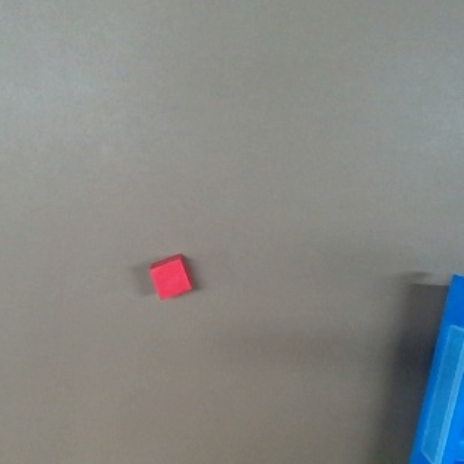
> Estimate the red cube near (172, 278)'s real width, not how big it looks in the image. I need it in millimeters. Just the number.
39
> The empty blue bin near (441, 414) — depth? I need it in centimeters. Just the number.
58.5
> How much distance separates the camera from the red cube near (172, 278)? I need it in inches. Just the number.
23.5
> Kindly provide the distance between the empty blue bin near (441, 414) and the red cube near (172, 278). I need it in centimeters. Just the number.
31.0
